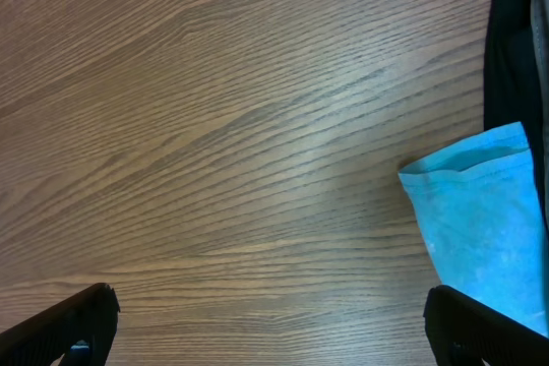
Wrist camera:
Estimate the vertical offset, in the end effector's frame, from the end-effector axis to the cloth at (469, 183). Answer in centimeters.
Go 2.8 centimeters down.

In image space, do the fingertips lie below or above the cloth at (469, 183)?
The fingertips appear below the cloth at (469, 183) in the 2D image.

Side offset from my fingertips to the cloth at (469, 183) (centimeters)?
That's 14.2 centimeters right.

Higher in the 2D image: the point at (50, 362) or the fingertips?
The fingertips are higher in the 2D image.

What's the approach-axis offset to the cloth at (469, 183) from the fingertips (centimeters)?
Approx. 14.4 centimeters.

